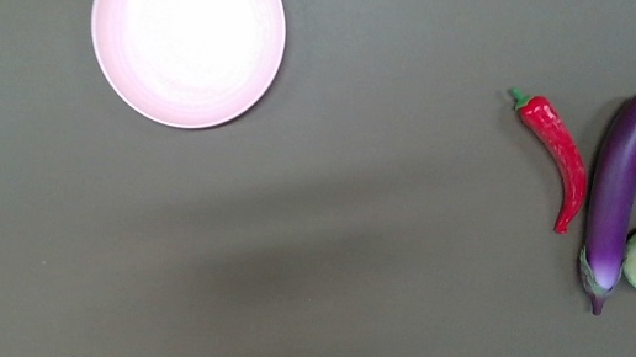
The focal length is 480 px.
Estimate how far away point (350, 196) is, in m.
0.54
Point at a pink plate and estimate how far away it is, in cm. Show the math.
Location: (187, 25)
Endpoints: (91, 27), (285, 27)
Apparent span = 285 - 91 = 194 px
True span ~ 19.7 cm
Distance from the camera = focal length * true span / apparent span = 480 * 19.7 / 194 = 48.7 cm
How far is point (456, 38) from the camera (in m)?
0.50
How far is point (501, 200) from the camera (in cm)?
53.4
